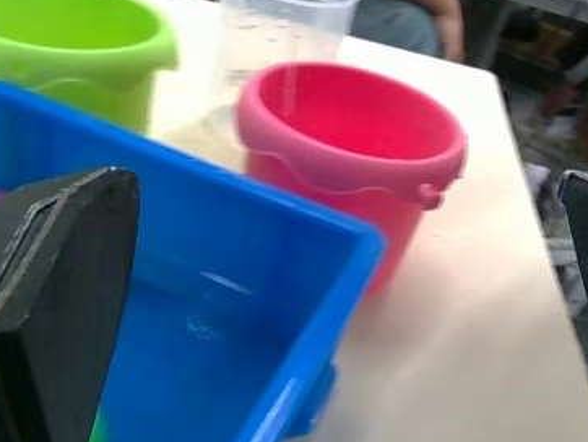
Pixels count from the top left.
Query: Say how far pixel [343, 262] is from pixel [507, 278]. Give it in inches. Just the number.
Result: 6.2
Query: In terms of depth, which comes first from the camera: pixel [129, 33] or pixel [343, 262]?
Result: pixel [343, 262]
Query: Of pixel [507, 278] and pixel [161, 160], which lies nearer to the camera?
Result: pixel [161, 160]
Query: Along the viewing direction, how far away is pixel [499, 368]? Give it in inches. Just the number.
Result: 11.6
Query: How far from the camera would you say pixel [320, 169] is? Give it in inches. Just the number.
Result: 10.4
Query: What distance is pixel [405, 322] from the camera at? Give it in inches. Just the number.
Result: 12.4
